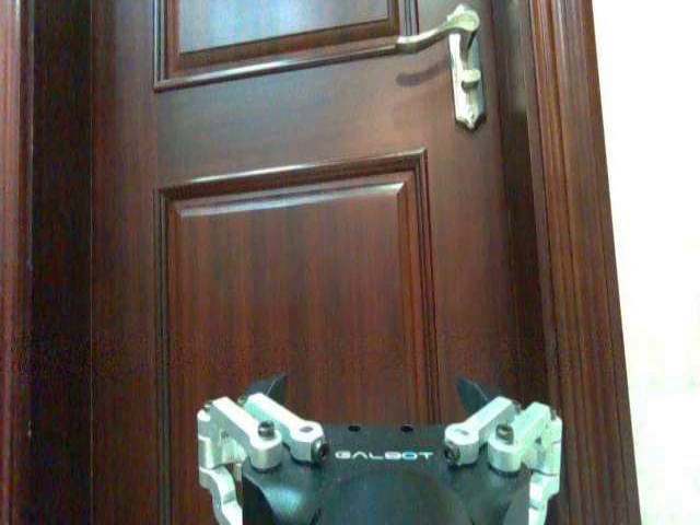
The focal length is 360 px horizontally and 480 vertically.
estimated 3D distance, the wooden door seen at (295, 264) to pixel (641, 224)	18.5 inches
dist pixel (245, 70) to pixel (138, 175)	9.1 inches
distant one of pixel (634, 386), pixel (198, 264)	pixel (198, 264)
